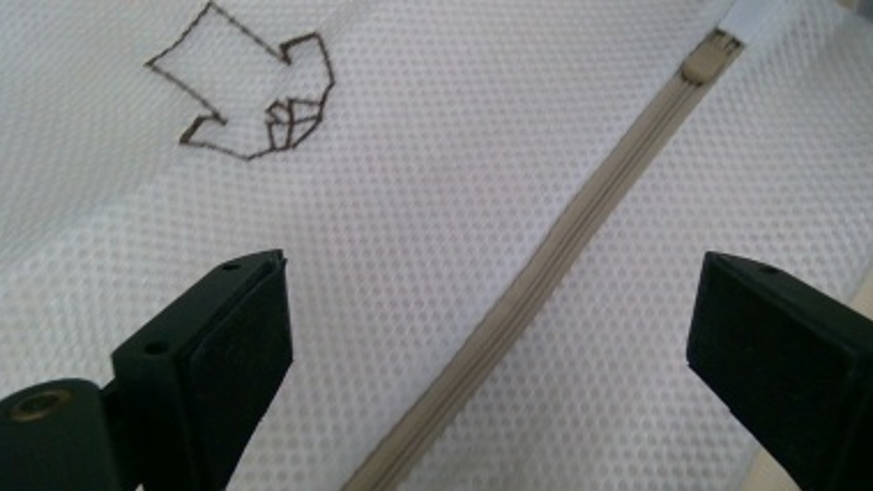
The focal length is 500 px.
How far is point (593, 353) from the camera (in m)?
0.15
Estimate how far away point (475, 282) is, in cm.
16.0
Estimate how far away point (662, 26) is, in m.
0.18
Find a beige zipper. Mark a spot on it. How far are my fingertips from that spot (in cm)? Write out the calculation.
Where the fingertips would meet: at (500, 285), depth ≈ 11.2 cm
Beige zipper: at (498, 330), depth ≈ 15.6 cm
Ahead = object depth - fingertip depth = 15.6 - 11.2 = 4.4 cm
Right of the fingertips ≈ 0.3 cm
Down from the fingertips ≈ 1.5 cm
Straight-line distance = √(ahead² + right² + down²) = √(4.4² + 0.3² + 1.5²) = 4.7 cm
